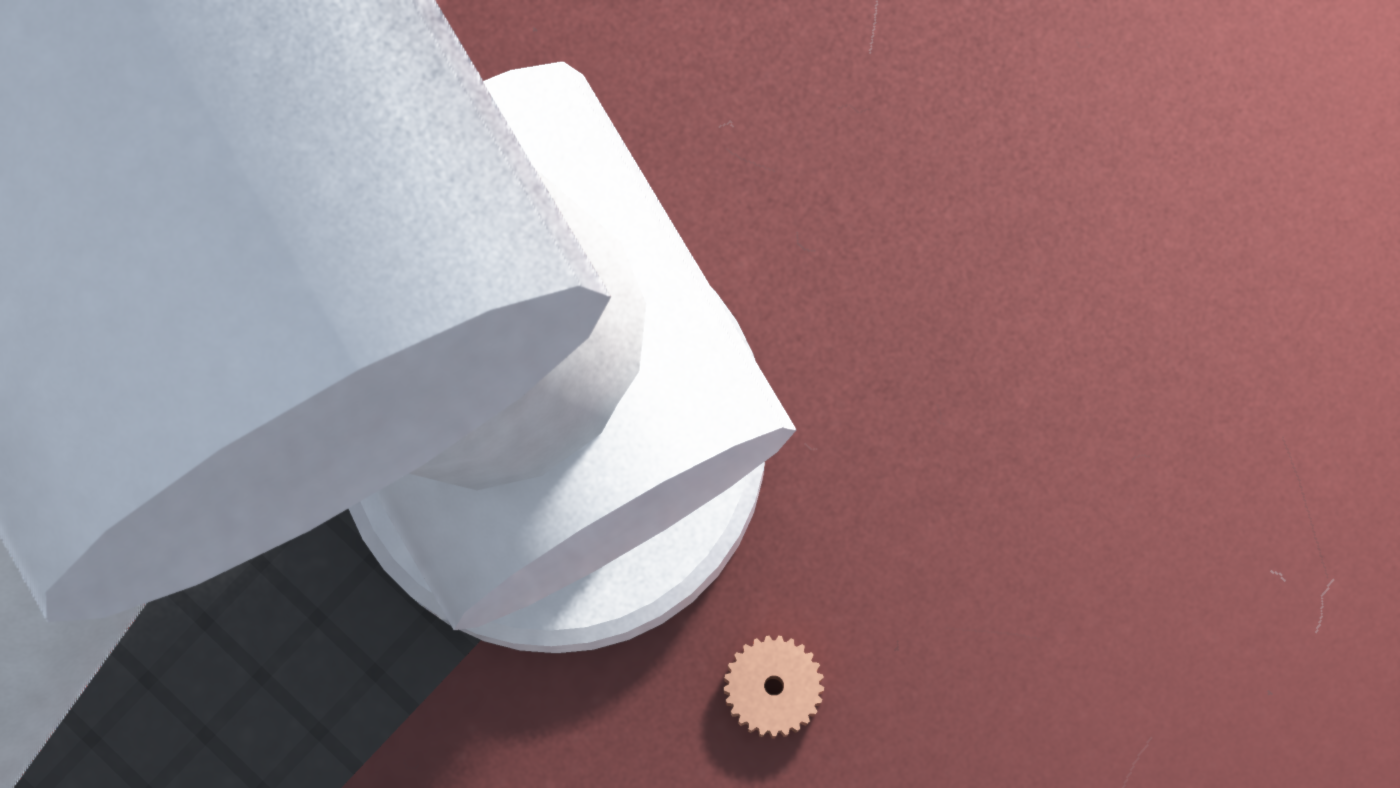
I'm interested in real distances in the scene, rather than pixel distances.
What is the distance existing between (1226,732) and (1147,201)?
6.11 inches

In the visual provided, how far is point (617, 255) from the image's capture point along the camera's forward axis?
649mm

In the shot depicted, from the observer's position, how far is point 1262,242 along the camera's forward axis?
871 mm

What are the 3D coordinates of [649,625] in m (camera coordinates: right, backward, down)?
(-0.014, -0.837, 0.065)

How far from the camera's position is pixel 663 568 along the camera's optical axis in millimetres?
822

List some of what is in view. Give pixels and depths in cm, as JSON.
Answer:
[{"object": "gear", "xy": [781, 669], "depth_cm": 83.7}]

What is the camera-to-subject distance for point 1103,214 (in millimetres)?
873

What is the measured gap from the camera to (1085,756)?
33.39 inches

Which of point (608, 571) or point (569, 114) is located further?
point (608, 571)

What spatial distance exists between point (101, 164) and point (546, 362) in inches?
3.39

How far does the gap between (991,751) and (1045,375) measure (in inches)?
4.31

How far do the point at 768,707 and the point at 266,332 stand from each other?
468 millimetres

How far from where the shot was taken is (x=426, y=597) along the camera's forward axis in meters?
0.82

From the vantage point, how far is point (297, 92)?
39.3 cm

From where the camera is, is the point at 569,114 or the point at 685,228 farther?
the point at 685,228

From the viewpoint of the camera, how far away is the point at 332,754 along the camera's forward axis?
2.786 feet

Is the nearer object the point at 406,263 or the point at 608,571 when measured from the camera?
the point at 406,263

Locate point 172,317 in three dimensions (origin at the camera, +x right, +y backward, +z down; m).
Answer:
(-0.068, -0.383, -0.010)
